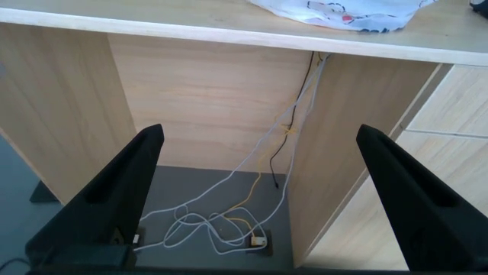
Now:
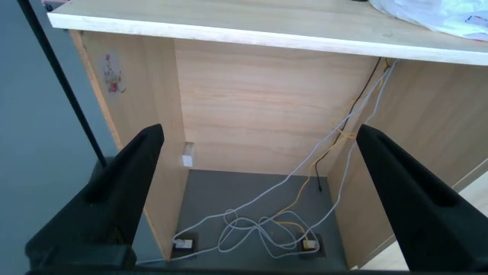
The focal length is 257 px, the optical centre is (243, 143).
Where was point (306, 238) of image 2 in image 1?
[252, 235]
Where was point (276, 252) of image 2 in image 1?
[222, 248]
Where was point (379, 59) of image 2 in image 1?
[312, 53]
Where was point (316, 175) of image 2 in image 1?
[271, 171]
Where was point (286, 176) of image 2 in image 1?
[243, 172]
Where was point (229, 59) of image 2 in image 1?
[164, 54]
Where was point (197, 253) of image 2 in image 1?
[141, 248]
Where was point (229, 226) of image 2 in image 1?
[178, 221]
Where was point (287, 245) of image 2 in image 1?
[233, 241]
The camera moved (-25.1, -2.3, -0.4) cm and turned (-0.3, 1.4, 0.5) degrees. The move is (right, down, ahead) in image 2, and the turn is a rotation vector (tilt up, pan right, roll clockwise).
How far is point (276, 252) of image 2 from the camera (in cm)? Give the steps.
Same point in image 1: (222, 248)
Lens distortion: small
Corrected for the turn = (222, 248) rotated by (0.3, -1.4, -0.5) degrees = (217, 247)
Disparity in x = 217 - 276 = -59 px
Pixels from centre = 217 - 243 = -26 px
Depth = (focal length * move right - pixels from centre * move ahead) / disparity = (257 * (-25.1) - (-26) * (-0.4)) / (-59) = (-6450.7 - 10.4) / (-59) = -6461.1 / (-59) = 109.5 cm
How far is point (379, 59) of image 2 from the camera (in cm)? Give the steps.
Same point in image 1: (312, 53)
Lens distortion: small
Corrected for the turn = (312, 53) rotated by (0.3, -1.4, -0.5) degrees = (305, 51)
Disparity in x = 305 - 379 = -74 px
Pixels from centre = 305 - 243 = 62 px
Depth = (focal length * move right - pixels from centre * move ahead) / disparity = (257 * (-25.1) - 62 * (-0.4)) / (-74) = (-6450.7 - (-24.8)) / (-74) = -6425.9 / (-74) = 86.8 cm
